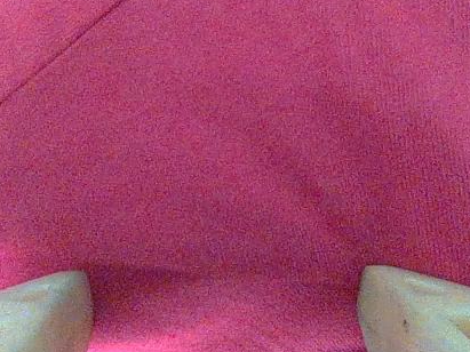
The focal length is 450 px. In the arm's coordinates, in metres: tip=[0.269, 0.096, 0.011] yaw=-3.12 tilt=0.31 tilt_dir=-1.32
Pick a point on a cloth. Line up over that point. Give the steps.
Cloth: at (216, 80)
Going straight down, the gripper lands at: (227, 289)
Error right in the picture: about -0.002 m
Error up in the picture: about 0.044 m
Picture right, in the arm's axes = (cos(yaw), sin(yaw)) = (cos(-3.12), sin(-3.12)) = (-1.000, -0.022)
Picture up, in the arm's axes = (-sin(yaw), cos(yaw)) = (0.022, -1.000)
Move = error right * picture right + error up * picture up = -0.002 * (-1.000, -0.022) + 0.044 * (0.022, -1.000) = (0.003, -0.044) m
New position = tip + move = (0.269, 0.096) + (0.003, -0.044) = (0.272, 0.052) m
Distance to move = sqrt(0.003^2 + (-0.044)^2) = 0.044 m
Lined up before the move (within 0.02 m)? 0.044 >= 0.02, so no
